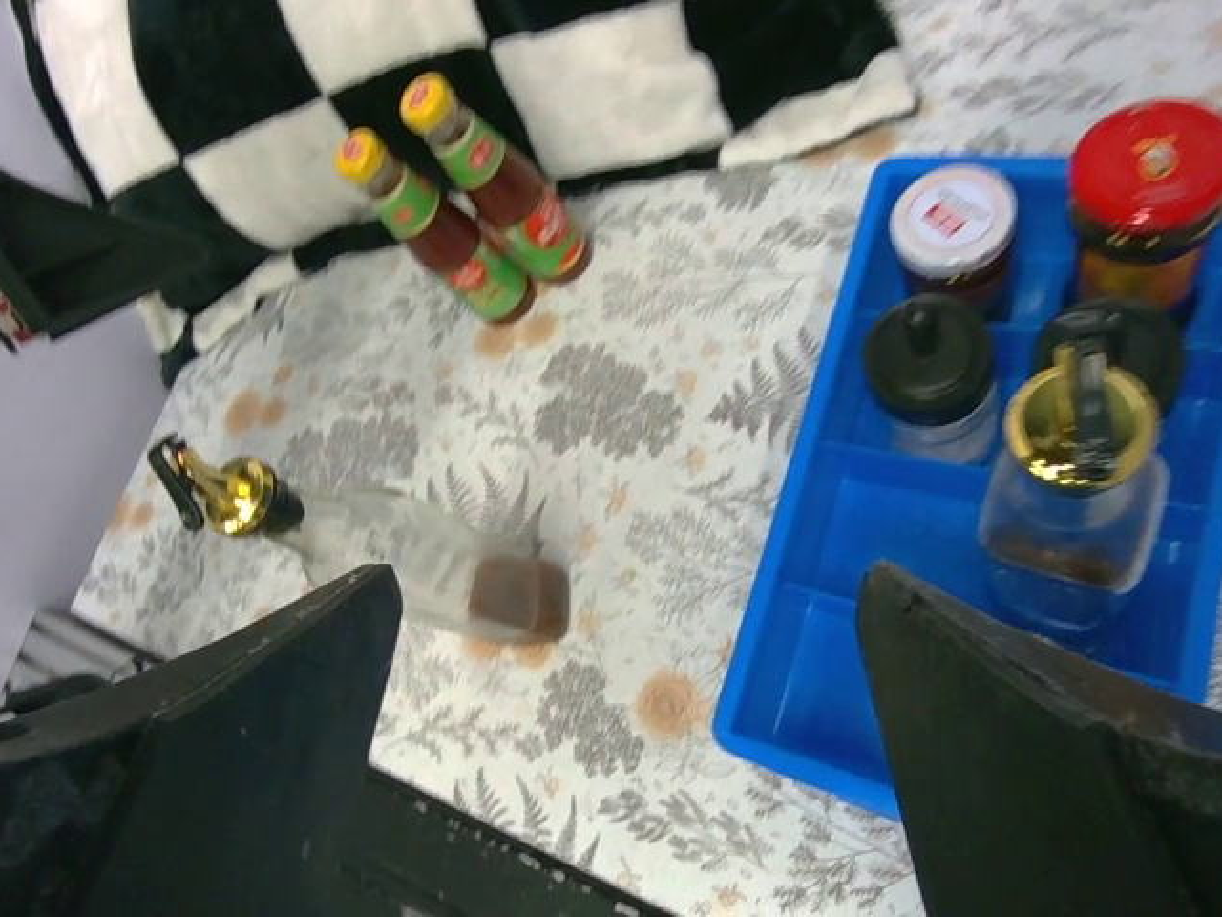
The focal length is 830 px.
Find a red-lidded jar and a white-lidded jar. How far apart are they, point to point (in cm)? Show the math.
Red-lidded jar: at (1158, 161), depth ≈ 35.5 cm
White-lidded jar: at (955, 214), depth ≈ 43.0 cm
Difference across the image ≈ 5.9 cm
Depth difference = 43.0 − 35.5 = 7.5 cm
Straight-line distance = √(difference across the image² + depth difference²) = √(5.9² + 7.5²) = 9.5 cm
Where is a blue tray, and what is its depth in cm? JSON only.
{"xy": [797, 725], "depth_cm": 47.2}
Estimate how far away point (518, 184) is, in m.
0.568
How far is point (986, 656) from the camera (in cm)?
9.4
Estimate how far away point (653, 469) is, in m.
0.571
